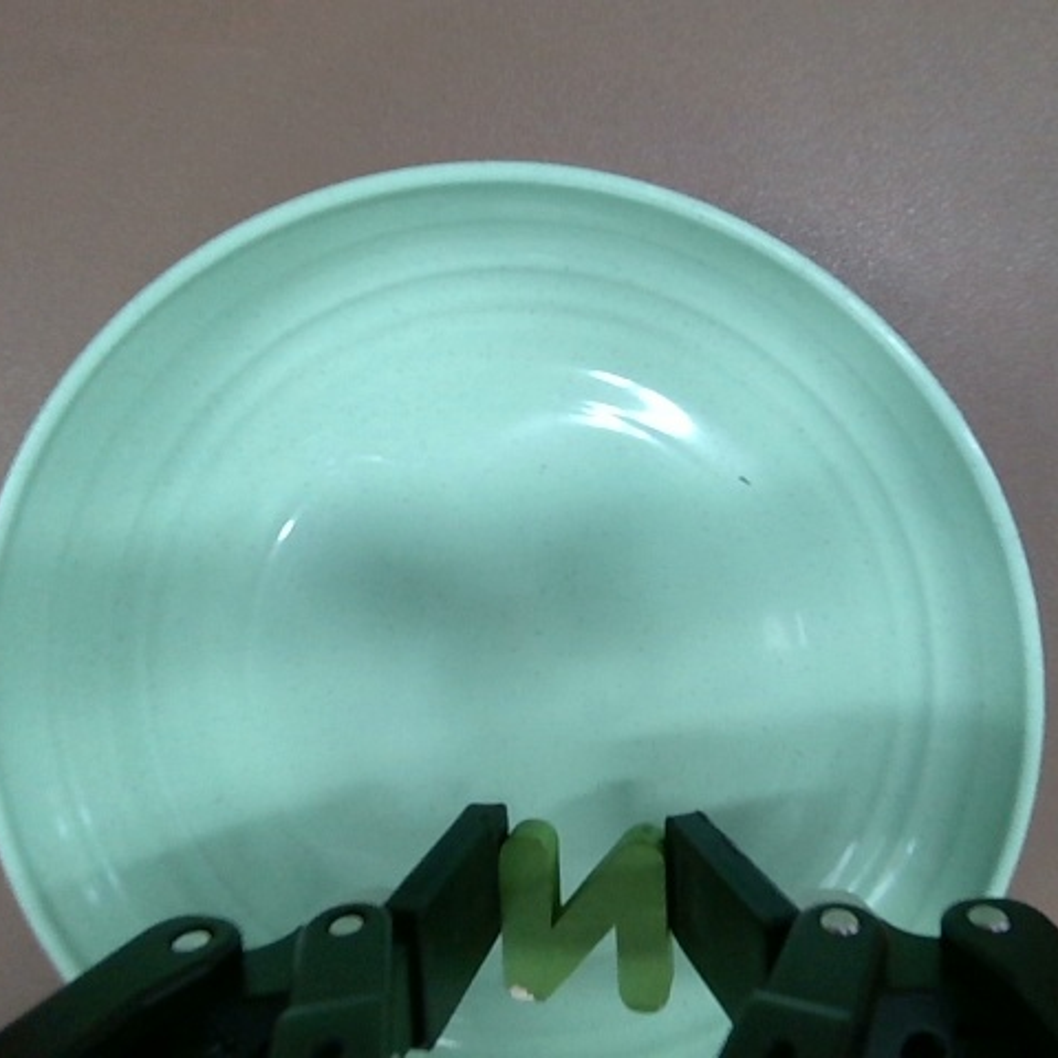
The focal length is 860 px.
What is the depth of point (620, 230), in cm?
15.3
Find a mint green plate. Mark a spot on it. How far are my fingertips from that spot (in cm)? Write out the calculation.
Where the fingertips would meet: pixel (587, 843), depth ≈ 16.4 cm
Mint green plate: pixel (519, 486), depth ≈ 17.3 cm
Forward = object depth - fingertip depth = 17.3 - 16.4 = 0.9 cm
Right of the fingertips ≈ -1.5 cm
Down from the fingertips ≈ -6.9 cm
Straight-line distance = √(forward² + right² + down²) = √(0.9² + (-1.5)² + (-6.9)²) = 7.1 cm
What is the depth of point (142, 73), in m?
0.169
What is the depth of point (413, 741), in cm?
18.0
